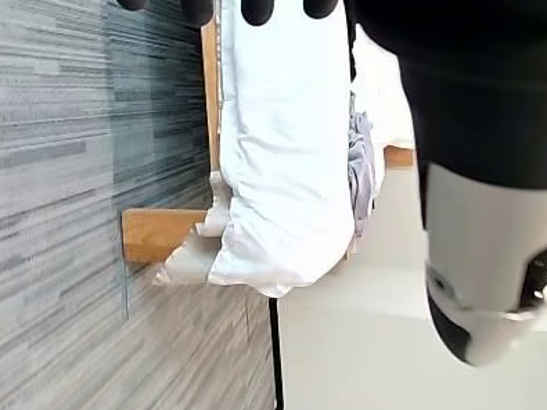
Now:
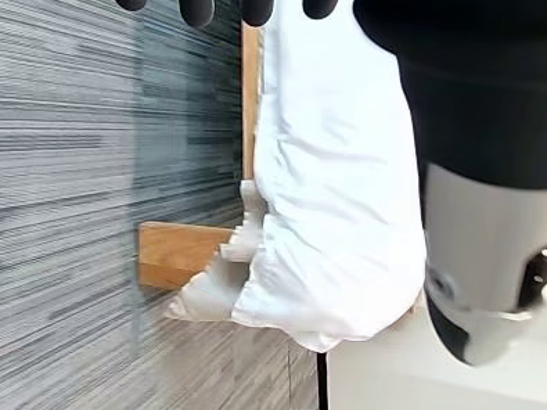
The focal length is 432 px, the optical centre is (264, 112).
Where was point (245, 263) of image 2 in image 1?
[218, 237]
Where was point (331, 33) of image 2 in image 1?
[277, 51]
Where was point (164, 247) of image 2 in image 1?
[145, 229]
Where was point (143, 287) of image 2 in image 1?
[128, 263]
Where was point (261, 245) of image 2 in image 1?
[229, 222]
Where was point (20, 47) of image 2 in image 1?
[14, 76]
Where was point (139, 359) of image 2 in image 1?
[129, 320]
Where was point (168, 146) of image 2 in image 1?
[139, 142]
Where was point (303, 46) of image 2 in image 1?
[255, 62]
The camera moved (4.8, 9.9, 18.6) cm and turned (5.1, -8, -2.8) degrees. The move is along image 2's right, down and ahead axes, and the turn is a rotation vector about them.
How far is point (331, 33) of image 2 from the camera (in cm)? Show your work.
Match in image 1: (277, 51)
Lens distortion: small
With the camera's turn undone = (277, 51) rotated by (-5.1, 8, 2.8) degrees = (340, 91)
Disparity in y = 91 - 33 = 58 px
Pixels from centre = 91 - 112 = -21 px
Depth = (focal length × move down - pixels from centre × move ahead) / disparity = (432 × 9.9 - (-21) × 18.6) / 58 = (4276.8 - (-390.6)) / 58 = 4667.4 / 58 = 80.5 cm
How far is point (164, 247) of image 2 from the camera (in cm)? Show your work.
Match in image 1: (145, 229)
Lens distortion: small
With the camera's turn undone = (145, 229) rotated by (-5.1, 8, 2.8) degrees = (199, 263)
Disparity in x = 199 - 164 = 35 px
Pixels from centre = 199 - 264 = -65 px
Depth = (focal length × move right - pixels from centre × move ahead) / disparity = (432 × 4.8 - (-65) × 18.6) / 35 = (2073.6 - (-1209)) / 35 = 3282.6 / 35 = 93.8 cm
